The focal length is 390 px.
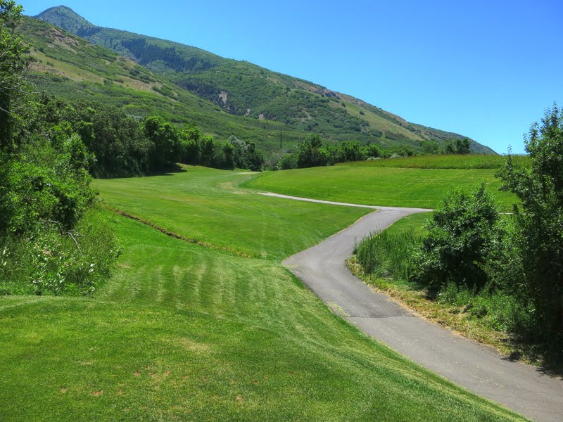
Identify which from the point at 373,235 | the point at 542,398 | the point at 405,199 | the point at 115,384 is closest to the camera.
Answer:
the point at 115,384

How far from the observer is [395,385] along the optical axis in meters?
7.97

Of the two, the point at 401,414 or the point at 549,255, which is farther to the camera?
the point at 549,255

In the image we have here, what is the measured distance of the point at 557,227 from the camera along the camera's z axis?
44.0 feet

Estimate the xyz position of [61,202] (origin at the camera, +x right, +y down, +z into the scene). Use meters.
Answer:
(-10.24, -0.38, 18.31)

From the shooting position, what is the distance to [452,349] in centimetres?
1481

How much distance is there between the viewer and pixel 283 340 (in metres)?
9.45

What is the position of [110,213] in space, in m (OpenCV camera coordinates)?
(-13.31, 0.19, 30.67)

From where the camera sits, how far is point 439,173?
78.2 metres

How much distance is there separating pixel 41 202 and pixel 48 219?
135cm

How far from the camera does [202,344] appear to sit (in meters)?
8.06

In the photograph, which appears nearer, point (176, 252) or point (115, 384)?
point (115, 384)

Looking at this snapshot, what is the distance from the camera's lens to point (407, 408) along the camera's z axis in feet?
22.7

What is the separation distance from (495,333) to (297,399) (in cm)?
1269

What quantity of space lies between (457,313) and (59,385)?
1738 centimetres

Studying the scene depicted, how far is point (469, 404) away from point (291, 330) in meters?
5.71

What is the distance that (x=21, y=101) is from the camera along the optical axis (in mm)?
16297

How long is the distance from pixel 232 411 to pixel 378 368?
4.35 meters

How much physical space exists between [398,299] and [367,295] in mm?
1670

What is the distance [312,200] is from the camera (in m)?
63.8

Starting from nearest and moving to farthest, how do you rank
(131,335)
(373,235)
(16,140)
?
(131,335), (16,140), (373,235)

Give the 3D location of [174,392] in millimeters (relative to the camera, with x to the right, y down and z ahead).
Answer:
(-1698, 2866, 6223)
